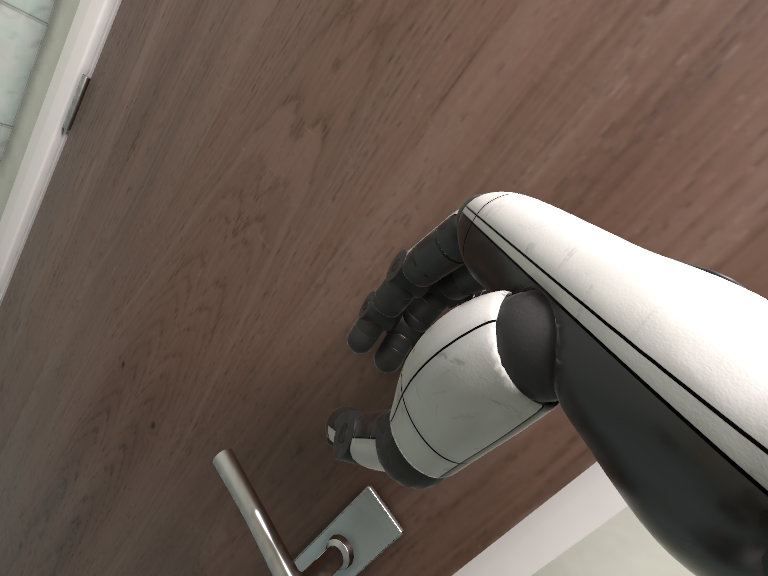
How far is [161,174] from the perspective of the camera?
18.11 inches

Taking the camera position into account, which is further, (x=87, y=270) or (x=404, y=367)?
(x=87, y=270)

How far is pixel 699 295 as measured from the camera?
7.5 centimetres

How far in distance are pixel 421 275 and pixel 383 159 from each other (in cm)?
14.2

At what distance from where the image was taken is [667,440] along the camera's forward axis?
67 millimetres

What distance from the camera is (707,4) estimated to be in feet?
0.679

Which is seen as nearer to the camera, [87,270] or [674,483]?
[674,483]

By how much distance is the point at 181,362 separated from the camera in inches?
16.73

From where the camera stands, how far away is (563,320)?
91 millimetres

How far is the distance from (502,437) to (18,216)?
2.840ft

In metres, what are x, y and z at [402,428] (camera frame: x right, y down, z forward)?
(0.006, 0.048, 0.126)

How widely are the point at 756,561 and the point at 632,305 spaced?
0.045 meters

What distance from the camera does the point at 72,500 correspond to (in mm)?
536

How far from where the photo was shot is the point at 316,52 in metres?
0.345

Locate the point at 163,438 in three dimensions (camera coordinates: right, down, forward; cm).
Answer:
(-25.9, 17.7, 43.5)

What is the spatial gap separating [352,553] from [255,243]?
288 mm

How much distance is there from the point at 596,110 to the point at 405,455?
0.234 metres

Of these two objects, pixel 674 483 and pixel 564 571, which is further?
pixel 564 571

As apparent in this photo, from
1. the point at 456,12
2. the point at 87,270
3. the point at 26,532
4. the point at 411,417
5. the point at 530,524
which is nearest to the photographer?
the point at 411,417

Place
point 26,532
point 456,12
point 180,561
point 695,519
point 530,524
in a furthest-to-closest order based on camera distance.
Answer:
point 26,532 → point 180,561 → point 530,524 → point 456,12 → point 695,519

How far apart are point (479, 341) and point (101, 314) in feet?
1.941

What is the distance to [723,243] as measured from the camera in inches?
7.85

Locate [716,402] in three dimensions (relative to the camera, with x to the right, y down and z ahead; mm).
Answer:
(56, 19, 63)
